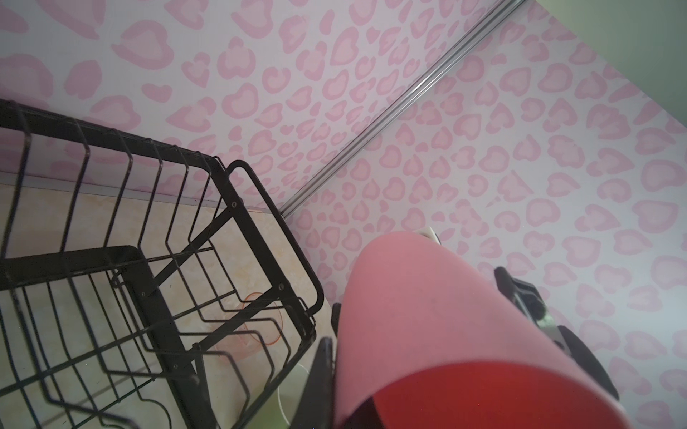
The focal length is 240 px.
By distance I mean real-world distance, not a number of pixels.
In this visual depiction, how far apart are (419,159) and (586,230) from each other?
0.434 m

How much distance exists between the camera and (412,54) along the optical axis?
24.40 inches

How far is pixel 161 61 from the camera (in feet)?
1.102

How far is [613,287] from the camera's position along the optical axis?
562 mm

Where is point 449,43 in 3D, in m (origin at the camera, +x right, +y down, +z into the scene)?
(0.323, -0.447, 0.669)

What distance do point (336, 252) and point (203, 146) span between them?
0.506 meters

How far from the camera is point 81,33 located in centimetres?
27.2

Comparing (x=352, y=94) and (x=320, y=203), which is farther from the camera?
(x=320, y=203)

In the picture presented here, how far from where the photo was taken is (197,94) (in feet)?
1.308

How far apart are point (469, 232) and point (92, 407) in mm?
781

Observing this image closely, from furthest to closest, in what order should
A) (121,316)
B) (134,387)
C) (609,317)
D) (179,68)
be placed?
(609,317)
(179,68)
(121,316)
(134,387)

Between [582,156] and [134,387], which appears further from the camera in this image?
[582,156]

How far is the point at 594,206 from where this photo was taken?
583 mm

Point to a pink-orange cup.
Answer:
(260,323)

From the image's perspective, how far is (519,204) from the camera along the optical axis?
63.9 centimetres

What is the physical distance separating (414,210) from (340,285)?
1.109 feet

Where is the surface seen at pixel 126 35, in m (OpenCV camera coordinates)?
(-0.256, -0.207, 0.295)

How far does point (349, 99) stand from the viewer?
0.623m
